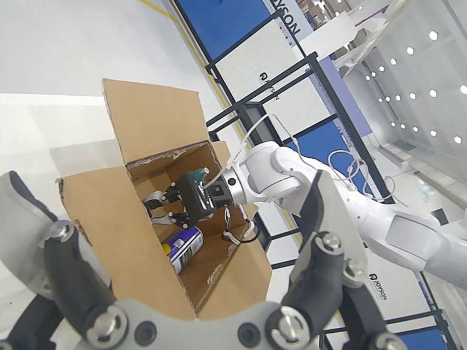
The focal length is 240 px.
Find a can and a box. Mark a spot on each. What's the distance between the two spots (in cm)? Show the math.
Can: pixel (182, 247), depth ~ 49.6 cm
Box: pixel (159, 124), depth ~ 42.2 cm
Offset across the image ~ 24.1 cm
Depth offset = 49.6 - 42.2 = 7.4 cm
Total distance = sqrt(offset across the image**2 + depth offset**2) = sqrt(24.1**2 + 7.4**2) = 25.2 cm
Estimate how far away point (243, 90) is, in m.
3.207
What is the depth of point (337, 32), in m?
3.848
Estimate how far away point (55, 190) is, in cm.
40.7
